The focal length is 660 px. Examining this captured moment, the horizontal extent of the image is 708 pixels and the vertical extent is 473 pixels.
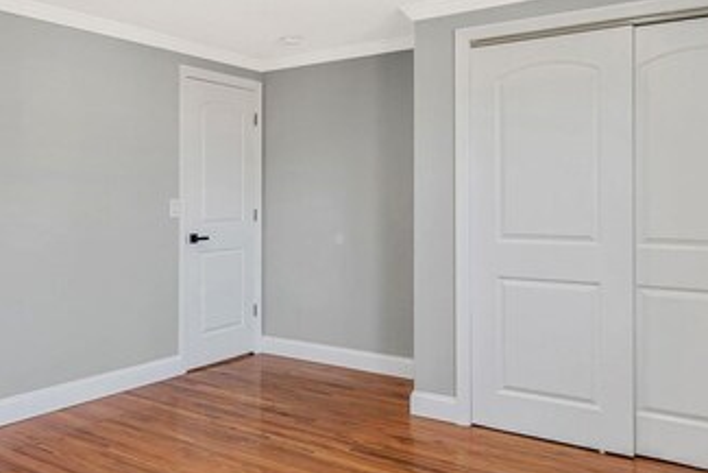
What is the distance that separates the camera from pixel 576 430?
12.4 ft

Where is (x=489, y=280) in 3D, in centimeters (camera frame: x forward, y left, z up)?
(395, -73, -24)

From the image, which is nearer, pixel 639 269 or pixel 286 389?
pixel 639 269

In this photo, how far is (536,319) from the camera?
386 cm

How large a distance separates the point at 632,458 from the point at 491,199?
147cm

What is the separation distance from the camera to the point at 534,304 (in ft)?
12.7

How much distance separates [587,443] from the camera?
3766 millimetres

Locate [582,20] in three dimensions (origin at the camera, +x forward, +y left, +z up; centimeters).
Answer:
(364, -116, 113)

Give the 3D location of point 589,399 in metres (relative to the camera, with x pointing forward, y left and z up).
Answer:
(3.76, -1.19, -0.84)

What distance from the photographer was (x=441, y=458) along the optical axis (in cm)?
350

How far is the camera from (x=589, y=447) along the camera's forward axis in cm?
376

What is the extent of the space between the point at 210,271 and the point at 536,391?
8.11 ft

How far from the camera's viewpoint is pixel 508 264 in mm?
3902

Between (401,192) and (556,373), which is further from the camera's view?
(401,192)

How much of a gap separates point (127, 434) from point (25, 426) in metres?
0.63

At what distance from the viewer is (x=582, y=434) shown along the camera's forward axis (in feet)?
12.4

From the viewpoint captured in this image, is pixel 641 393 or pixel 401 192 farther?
pixel 401 192

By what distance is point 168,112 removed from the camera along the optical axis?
462 cm

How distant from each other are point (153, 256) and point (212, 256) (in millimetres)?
613

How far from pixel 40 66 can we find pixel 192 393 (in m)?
2.33

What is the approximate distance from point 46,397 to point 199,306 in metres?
1.40
